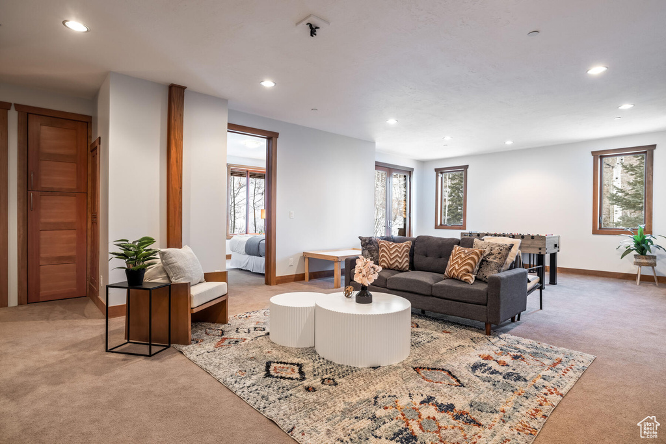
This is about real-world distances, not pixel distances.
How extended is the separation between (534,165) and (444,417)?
23.5 ft

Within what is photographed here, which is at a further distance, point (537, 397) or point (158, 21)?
point (158, 21)

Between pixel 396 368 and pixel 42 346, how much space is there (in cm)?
292

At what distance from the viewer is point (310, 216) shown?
623 centimetres

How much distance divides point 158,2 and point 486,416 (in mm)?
3403

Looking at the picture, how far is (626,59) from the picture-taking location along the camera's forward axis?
3.38m

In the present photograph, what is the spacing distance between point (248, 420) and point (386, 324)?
3.70 feet

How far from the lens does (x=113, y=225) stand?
150 inches

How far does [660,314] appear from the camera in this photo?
164 inches

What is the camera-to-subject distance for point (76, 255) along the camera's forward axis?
472 cm

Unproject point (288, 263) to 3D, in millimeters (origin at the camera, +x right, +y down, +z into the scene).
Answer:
(-734, 685, 5910)

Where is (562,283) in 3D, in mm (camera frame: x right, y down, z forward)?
(3873, 1041, 6047)

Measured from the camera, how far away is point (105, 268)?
13.2ft

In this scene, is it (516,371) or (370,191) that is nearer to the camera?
(516,371)

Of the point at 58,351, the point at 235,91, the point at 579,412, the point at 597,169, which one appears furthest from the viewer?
the point at 597,169

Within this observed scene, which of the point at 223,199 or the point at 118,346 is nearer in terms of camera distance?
the point at 118,346

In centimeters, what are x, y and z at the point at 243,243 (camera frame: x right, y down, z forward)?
(-178, 43, 715)

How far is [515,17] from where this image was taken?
8.82 ft

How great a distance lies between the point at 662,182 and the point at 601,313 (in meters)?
3.62

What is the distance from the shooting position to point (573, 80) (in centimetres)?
392

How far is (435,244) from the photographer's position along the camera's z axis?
14.1 feet

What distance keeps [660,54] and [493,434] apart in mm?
3691

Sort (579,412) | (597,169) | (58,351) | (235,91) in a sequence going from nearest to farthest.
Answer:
(579,412), (58,351), (235,91), (597,169)
